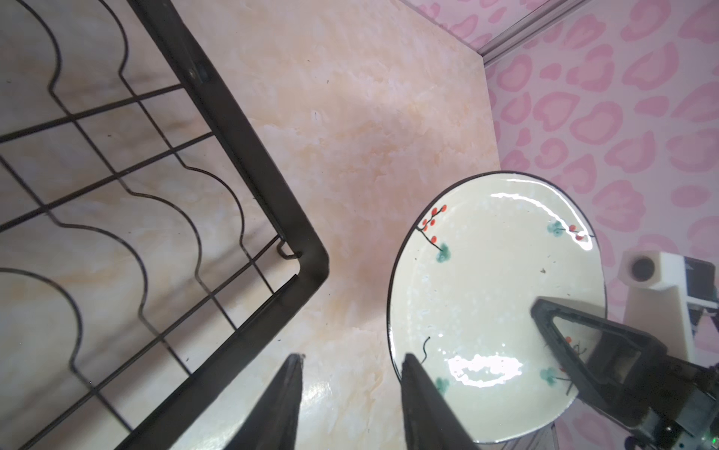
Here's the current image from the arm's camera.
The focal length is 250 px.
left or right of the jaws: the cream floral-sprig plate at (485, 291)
right
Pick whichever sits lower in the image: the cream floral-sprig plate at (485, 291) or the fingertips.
the fingertips
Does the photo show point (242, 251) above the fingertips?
yes
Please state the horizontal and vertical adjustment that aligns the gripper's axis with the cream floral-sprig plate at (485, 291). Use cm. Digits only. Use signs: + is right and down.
(11.1, 5.2)
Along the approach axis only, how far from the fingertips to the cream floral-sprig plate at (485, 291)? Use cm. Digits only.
9.9
